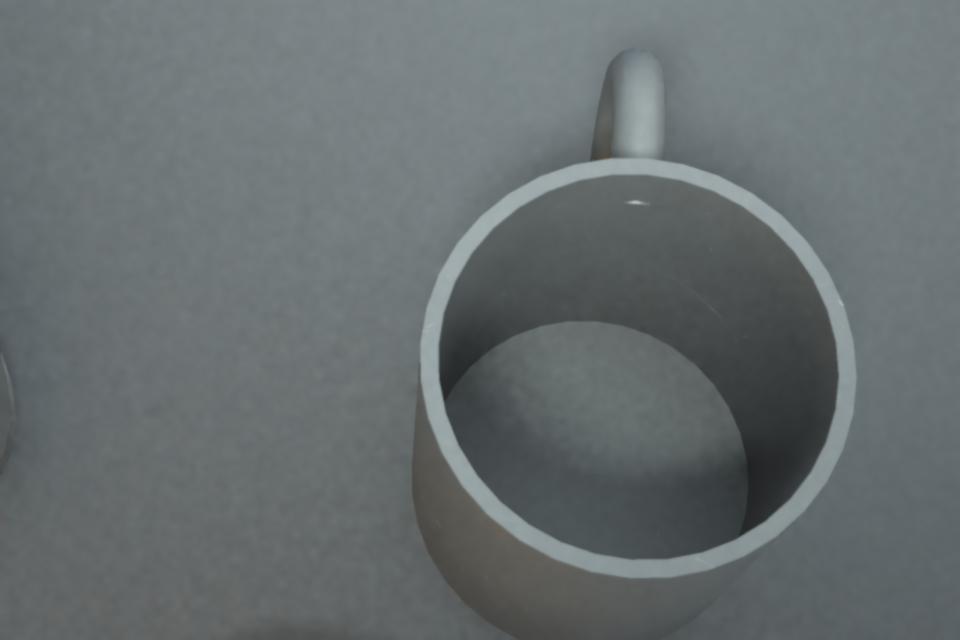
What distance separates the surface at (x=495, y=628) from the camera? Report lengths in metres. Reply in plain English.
Along the camera's viewing axis, the surface at (x=495, y=628) is 0.394 m out.
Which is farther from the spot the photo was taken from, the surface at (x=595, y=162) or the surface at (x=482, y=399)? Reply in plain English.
Between the surface at (x=595, y=162) and the surface at (x=482, y=399), the greater distance from the camera belongs to the surface at (x=482, y=399).
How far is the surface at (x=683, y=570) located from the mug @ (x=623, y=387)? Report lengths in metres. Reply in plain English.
The estimated distance from the mug @ (x=623, y=387) to the surface at (x=683, y=570) is 0.100 m.
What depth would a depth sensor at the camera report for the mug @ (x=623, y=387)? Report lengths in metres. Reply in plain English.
The mug @ (x=623, y=387) lies at roughly 0.407 m from the camera.
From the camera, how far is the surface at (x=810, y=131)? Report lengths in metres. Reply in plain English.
Looking through the camera, the surface at (x=810, y=131) is about 0.432 m away.
